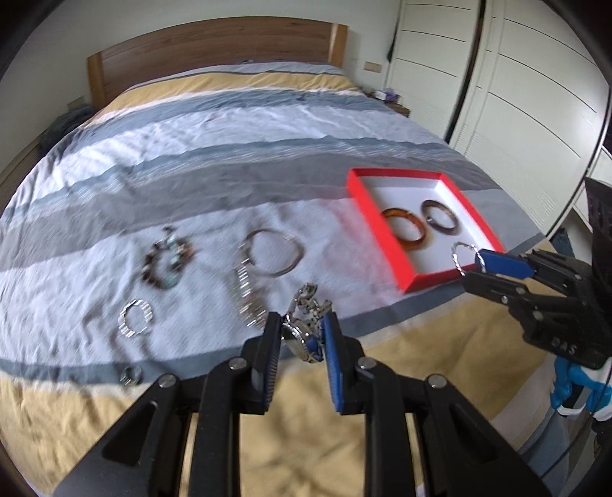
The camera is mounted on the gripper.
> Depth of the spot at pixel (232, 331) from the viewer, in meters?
It's about 0.206 meters away.
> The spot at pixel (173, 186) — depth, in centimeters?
The camera is 34.5 centimeters from the spot at pixel (173, 186).
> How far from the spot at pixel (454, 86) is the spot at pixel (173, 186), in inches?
About 68.1 inches apart.
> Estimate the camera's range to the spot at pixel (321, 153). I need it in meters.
It's 0.460 meters away.
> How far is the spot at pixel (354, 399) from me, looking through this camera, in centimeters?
Roughly 6.7 centimeters from the viewpoint.
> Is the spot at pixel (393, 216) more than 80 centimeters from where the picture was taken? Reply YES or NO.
NO
